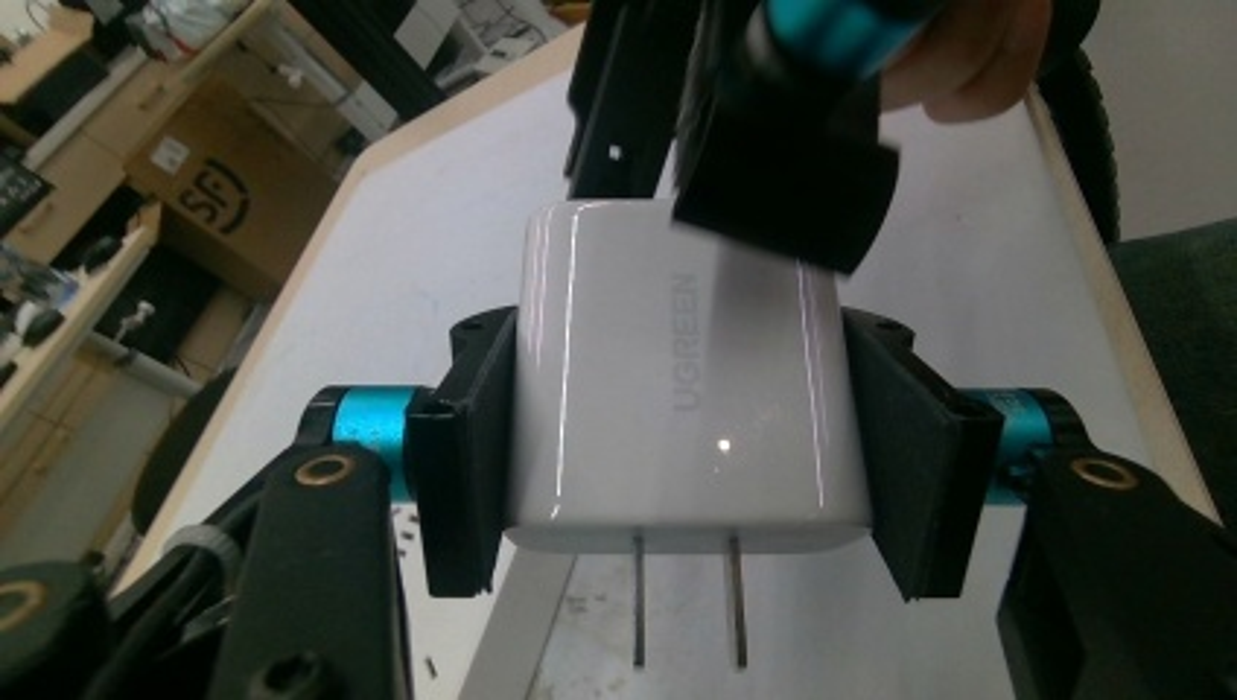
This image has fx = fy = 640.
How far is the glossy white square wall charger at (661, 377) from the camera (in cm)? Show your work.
Real size ≈ 5.0 cm
Opposite edges: (517, 377), (847, 377)
Size in pixels = 847 - 517 = 330 px
Depth = focal length × real size / size in pixels = 640 × 5.0 / 330 = 9.7 cm
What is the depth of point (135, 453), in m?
1.626
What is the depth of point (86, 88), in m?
2.205
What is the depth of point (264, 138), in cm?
243.5
